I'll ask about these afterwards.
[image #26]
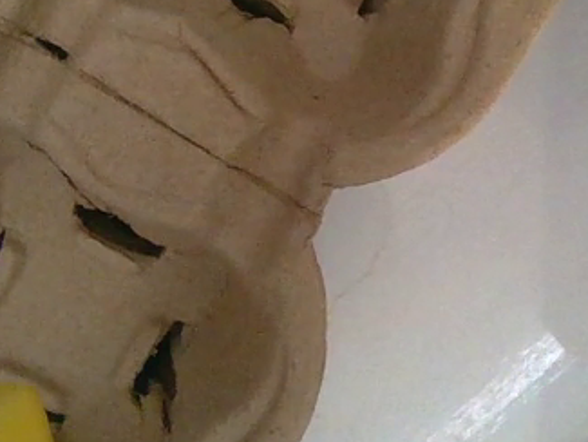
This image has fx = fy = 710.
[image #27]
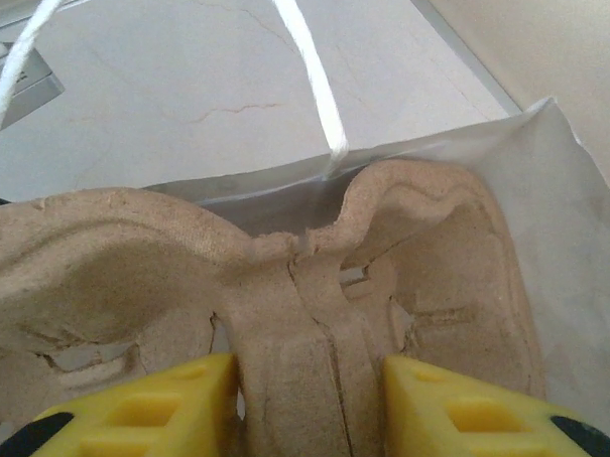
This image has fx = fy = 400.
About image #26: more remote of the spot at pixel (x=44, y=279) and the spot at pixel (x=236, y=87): The spot at pixel (x=44, y=279)
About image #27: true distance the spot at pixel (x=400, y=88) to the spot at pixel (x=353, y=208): 0.39 m
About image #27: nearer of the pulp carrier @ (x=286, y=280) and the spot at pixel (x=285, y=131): The pulp carrier @ (x=286, y=280)
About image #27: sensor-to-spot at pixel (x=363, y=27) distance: 0.45 m
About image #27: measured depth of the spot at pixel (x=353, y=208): 0.09 m
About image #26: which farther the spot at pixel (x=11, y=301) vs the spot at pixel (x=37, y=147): The spot at pixel (x=11, y=301)
